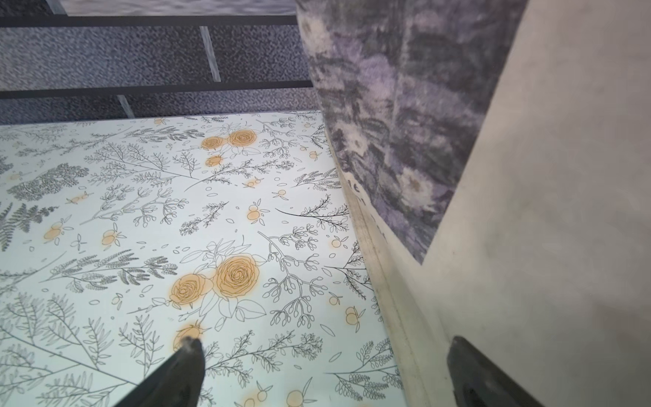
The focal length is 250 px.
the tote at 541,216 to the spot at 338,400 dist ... 161 mm.
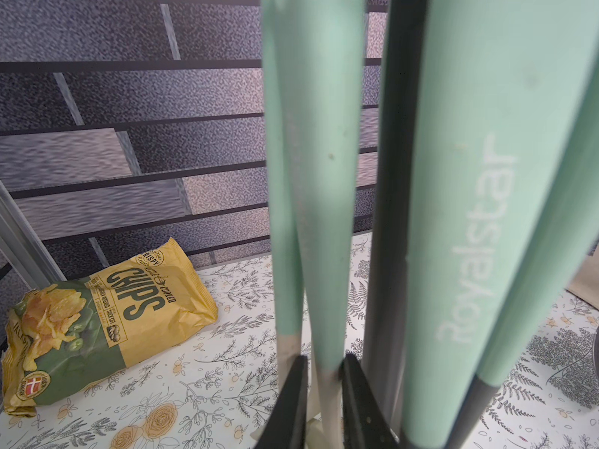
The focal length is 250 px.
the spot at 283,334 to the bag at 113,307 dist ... 419 mm.
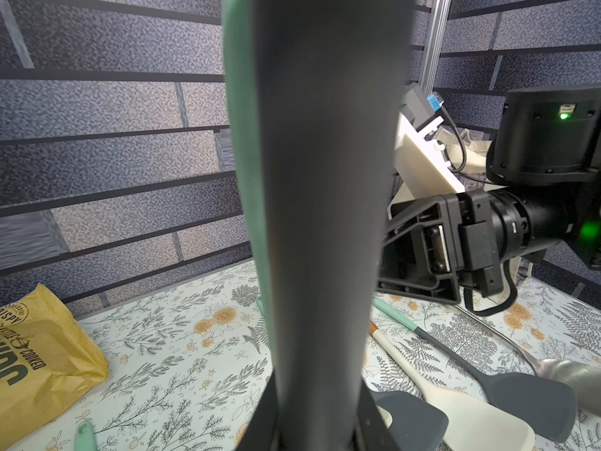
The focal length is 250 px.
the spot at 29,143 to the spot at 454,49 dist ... 936 mm.
